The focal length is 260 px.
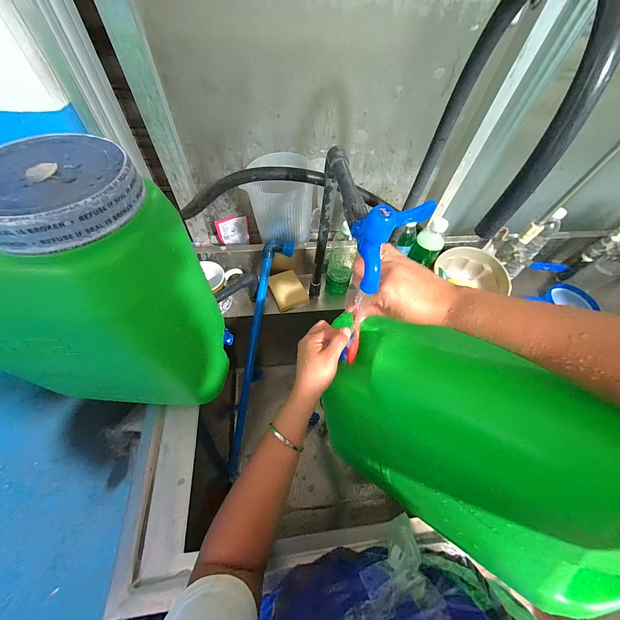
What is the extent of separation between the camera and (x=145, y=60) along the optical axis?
0.43m

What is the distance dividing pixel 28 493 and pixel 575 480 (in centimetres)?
78.4

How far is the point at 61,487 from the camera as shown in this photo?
0.53 meters

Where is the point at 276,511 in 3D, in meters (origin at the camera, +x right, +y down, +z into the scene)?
(-0.041, 0.246, 0.321)

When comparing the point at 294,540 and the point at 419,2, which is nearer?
the point at 419,2

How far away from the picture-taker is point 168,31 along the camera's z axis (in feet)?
1.35

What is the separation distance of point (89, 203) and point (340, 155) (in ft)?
0.97

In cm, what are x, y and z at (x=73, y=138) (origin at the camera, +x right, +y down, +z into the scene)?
(-20.5, -14.9, 22.8)

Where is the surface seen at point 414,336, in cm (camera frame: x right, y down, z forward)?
(14.1, 3.5, 35.5)

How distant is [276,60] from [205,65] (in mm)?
121

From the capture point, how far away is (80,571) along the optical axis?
555mm

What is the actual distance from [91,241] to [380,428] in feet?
1.25

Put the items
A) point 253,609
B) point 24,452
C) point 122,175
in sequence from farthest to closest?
point 24,452 > point 253,609 > point 122,175

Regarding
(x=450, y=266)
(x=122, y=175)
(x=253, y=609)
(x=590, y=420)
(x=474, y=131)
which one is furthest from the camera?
(x=450, y=266)

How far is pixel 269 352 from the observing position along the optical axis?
3.489ft

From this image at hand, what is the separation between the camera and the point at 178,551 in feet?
1.36

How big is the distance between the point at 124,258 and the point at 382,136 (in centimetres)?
57.4

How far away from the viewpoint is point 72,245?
194mm

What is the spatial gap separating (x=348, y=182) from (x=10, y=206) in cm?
31.1

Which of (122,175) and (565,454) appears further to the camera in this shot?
(565,454)

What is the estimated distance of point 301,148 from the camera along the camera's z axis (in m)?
0.57

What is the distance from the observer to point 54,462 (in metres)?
0.51

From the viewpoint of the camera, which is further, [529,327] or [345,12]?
[345,12]
